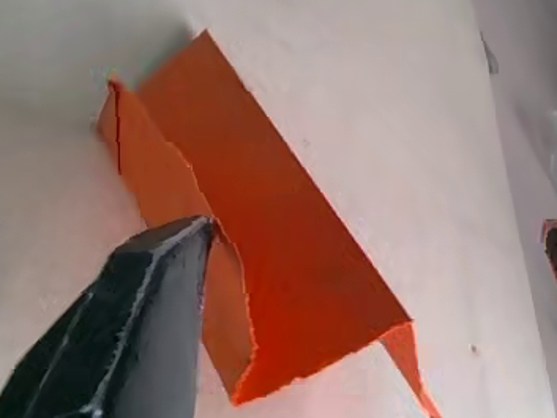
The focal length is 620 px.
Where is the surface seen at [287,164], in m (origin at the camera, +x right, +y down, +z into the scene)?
(0.003, -0.012, 0.168)

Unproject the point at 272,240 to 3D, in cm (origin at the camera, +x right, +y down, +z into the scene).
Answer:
(-0.1, 0.8, 16.0)

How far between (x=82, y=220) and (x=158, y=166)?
2.6cm

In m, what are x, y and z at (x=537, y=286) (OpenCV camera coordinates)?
(0.148, 0.045, 0.344)

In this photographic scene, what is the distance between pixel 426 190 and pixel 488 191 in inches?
2.61

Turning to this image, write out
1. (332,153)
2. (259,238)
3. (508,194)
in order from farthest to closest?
(508,194), (332,153), (259,238)

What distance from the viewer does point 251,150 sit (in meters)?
0.175

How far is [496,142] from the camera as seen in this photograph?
0.385 meters

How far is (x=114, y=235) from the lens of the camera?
0.181 meters

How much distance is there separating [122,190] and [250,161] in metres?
0.042

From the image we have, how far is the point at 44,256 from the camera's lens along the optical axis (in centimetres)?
16.8

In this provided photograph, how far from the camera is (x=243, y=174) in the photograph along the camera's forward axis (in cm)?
17.2

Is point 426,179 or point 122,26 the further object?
point 426,179

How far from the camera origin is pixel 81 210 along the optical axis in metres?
0.178

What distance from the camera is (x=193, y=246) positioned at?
0.099m

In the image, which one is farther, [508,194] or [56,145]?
[508,194]

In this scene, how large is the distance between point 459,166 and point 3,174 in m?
0.245

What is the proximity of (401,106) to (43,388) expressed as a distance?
28.2 cm

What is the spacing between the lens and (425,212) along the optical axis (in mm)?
298

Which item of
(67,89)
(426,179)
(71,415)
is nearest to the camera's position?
(71,415)

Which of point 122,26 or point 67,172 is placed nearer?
point 67,172

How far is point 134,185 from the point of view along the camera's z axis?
18.6cm

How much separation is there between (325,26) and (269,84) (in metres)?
0.068
